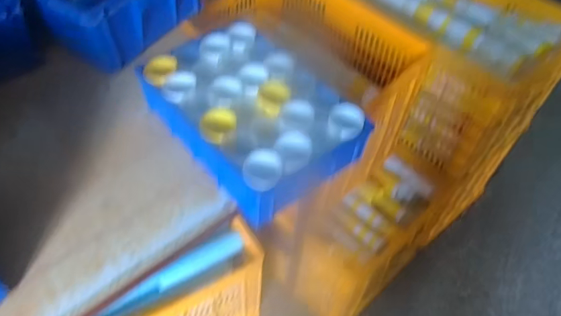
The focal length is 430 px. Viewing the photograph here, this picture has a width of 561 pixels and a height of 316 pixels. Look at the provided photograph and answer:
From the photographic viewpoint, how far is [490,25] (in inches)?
48.34

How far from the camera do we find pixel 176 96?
0.787m

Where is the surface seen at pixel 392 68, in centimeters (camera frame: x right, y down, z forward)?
(31.2, -24.8, 120.2)

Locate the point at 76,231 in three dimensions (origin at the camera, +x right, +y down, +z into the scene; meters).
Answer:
(-0.335, 0.121, 0.715)

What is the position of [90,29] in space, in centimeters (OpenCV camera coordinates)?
(-38.7, -26.0, 88.2)

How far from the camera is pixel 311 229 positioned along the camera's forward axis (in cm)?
122.4

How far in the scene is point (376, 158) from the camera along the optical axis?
1.289 metres

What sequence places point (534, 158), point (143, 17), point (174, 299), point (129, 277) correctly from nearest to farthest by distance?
point (129, 277), point (143, 17), point (174, 299), point (534, 158)

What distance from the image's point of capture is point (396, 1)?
4.281ft

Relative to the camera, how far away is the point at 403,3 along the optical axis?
1298mm

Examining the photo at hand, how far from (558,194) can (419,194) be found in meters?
0.719

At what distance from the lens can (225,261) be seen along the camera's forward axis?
1206 millimetres

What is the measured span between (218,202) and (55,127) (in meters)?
0.376

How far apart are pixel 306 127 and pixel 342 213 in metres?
0.523

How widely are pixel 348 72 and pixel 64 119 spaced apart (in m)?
0.775

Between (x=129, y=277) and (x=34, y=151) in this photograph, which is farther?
(x=34, y=151)

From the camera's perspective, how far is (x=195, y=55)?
2.851ft

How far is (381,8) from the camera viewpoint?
4.322 feet

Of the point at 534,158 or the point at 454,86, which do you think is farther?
the point at 534,158

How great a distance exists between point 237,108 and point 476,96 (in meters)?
0.662

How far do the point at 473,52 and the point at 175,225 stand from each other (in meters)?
0.900

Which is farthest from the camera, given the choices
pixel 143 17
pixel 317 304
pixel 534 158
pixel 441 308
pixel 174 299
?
pixel 534 158

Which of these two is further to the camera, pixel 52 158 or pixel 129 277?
pixel 52 158
